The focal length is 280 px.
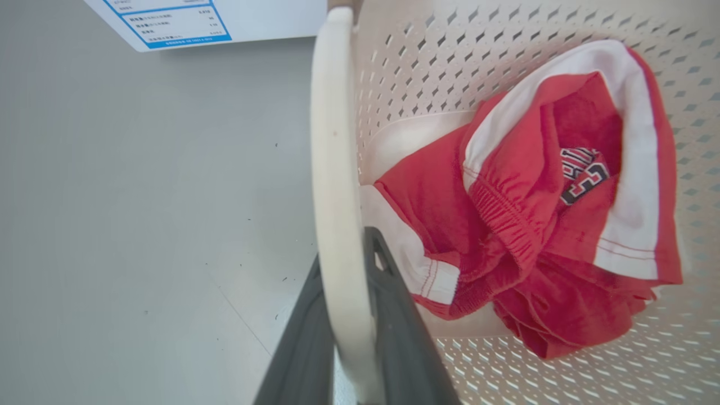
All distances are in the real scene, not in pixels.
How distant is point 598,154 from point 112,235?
0.371 metres

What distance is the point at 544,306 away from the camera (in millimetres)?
160

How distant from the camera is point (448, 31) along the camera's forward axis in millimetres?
158

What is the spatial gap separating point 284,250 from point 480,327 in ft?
0.560

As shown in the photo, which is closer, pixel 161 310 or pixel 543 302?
pixel 543 302

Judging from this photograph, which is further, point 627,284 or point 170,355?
point 170,355

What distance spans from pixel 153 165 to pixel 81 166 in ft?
0.223

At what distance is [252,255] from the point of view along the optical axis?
24.4cm

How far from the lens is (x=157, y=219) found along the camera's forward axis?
242mm

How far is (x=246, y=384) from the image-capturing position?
0.763 ft

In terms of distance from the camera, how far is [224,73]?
0.256 metres

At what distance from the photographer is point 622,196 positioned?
0.140m

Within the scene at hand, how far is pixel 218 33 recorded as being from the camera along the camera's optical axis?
0.221 metres

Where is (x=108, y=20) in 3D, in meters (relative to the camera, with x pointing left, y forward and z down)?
(0.186, 0.194, -0.145)

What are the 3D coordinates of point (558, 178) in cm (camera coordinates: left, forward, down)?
(-10.0, 13.5, -1.8)

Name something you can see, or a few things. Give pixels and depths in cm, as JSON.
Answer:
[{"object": "blue-framed label", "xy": [169, 22], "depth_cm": 20.3}]

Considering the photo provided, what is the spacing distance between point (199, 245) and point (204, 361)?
0.329 feet
